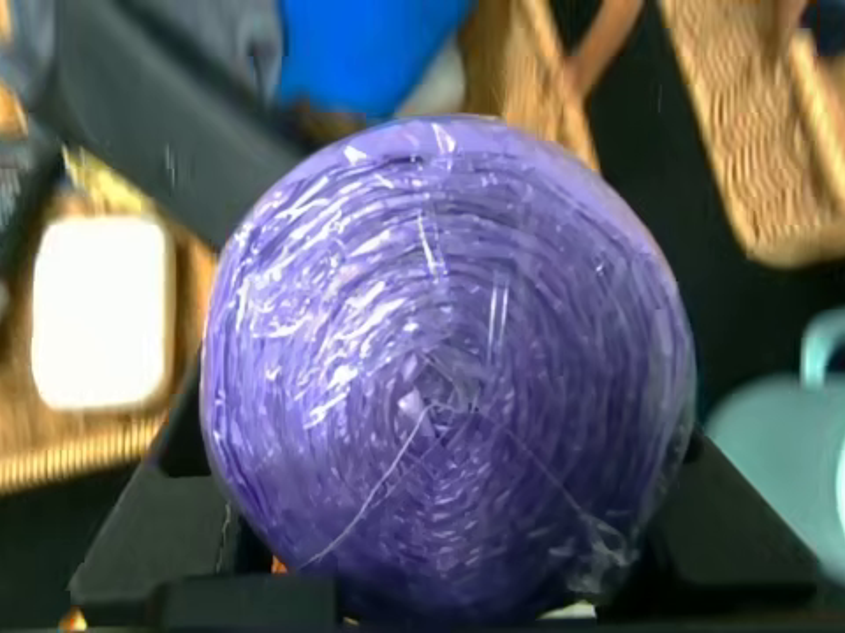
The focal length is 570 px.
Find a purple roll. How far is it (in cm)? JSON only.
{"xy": [449, 357], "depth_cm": 6.6}
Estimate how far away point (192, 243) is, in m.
0.288
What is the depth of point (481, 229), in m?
0.069
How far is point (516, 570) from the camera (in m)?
0.070
